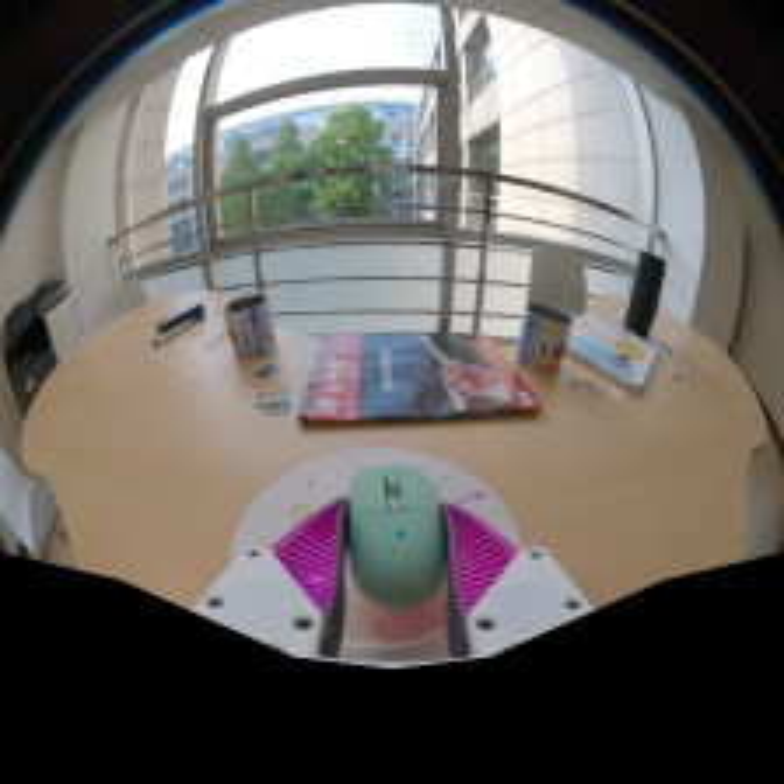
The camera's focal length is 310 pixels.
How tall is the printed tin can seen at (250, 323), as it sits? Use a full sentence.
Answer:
The printed tin can seen at (250, 323) rises 8.7cm from the table.
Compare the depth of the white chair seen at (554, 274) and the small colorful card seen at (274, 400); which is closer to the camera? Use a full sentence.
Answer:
In this photo, of the white chair seen at (554, 274) and the small colorful card seen at (274, 400), the one closer to the camera is the small colorful card.
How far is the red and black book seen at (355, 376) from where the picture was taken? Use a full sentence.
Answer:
The distance from the camera to the red and black book seen at (355, 376) comes out to 39.9cm.
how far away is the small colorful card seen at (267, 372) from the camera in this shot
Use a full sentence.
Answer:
The picture puts the small colorful card seen at (267, 372) at a depth of 41.9cm.
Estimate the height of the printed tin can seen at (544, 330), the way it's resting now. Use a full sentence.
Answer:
The printed tin can seen at (544, 330) rises 8.8cm from the table.
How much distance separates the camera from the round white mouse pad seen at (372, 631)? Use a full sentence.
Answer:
Looking through the camera, the round white mouse pad seen at (372, 631) is about 15.4cm away.
